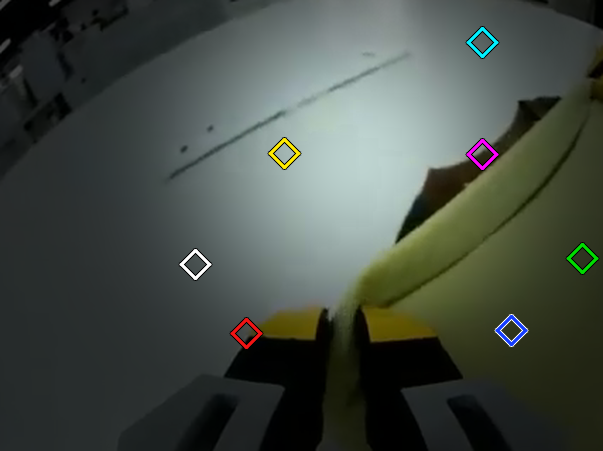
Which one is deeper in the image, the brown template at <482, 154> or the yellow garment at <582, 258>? the brown template
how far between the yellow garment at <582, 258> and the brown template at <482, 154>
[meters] 0.098 meters
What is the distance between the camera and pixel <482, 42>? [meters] 0.265 meters
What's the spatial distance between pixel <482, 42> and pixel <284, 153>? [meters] 0.285 meters
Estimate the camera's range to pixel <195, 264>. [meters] 0.185 meters
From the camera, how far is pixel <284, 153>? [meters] 0.226 meters
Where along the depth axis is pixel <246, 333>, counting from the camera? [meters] 0.149 meters
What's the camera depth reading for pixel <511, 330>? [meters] 0.107 meters
